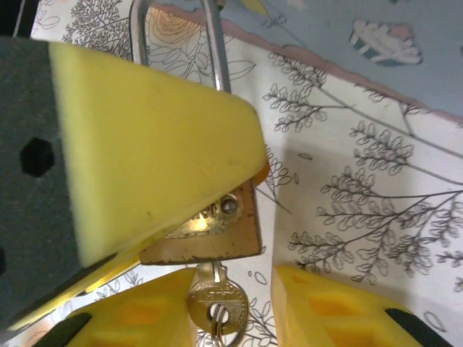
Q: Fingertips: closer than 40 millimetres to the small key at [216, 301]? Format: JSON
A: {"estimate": true}
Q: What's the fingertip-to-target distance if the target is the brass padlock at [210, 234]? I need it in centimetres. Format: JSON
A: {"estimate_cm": 3.8}
